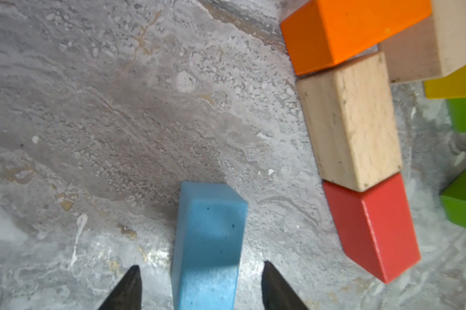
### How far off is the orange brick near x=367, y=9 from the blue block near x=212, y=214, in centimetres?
11 centimetres

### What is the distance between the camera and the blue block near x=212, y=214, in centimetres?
9 centimetres

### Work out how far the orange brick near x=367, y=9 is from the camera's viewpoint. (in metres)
0.09 metres

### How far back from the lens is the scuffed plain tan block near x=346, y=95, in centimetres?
10 centimetres

